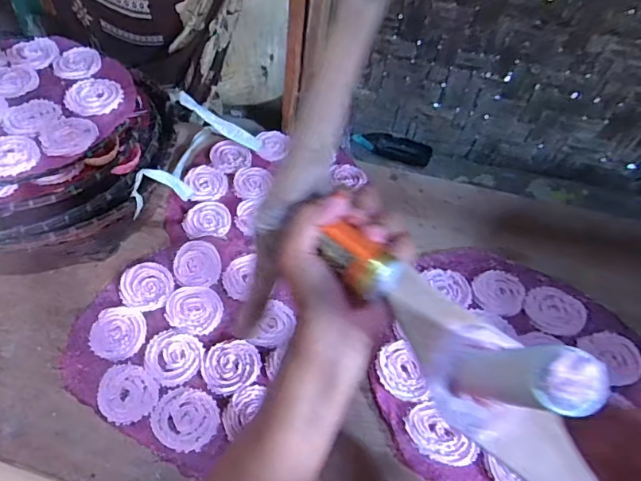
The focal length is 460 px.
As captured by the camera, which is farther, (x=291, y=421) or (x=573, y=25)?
(x=573, y=25)

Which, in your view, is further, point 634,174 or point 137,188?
point 634,174

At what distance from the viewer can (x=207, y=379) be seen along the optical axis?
56.0cm

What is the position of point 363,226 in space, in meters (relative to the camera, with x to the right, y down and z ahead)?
(0.026, -0.008, 0.320)

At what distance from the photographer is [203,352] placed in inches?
22.94

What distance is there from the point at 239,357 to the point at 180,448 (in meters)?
0.134

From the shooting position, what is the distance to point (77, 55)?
27.98 inches

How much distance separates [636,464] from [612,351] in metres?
0.372

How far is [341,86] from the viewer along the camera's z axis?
29.0 centimetres

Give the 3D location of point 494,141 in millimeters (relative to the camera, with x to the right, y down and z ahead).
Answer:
(325, -186, 985)

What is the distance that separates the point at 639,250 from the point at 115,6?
92.9 cm

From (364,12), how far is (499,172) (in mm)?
820

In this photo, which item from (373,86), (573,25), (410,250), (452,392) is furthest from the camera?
(373,86)

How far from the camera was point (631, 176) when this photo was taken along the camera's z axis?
38.39 inches

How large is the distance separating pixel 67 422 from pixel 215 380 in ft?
0.619

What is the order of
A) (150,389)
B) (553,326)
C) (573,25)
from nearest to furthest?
(150,389) → (553,326) → (573,25)

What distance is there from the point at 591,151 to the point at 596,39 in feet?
0.695

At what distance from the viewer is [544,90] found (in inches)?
35.15

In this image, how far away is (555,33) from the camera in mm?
819

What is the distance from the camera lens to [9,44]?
696mm

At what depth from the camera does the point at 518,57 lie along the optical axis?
2.830 ft

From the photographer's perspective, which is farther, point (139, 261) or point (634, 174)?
point (634, 174)

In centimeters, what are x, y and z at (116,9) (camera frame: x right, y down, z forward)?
(-34.7, -38.7, 75.9)
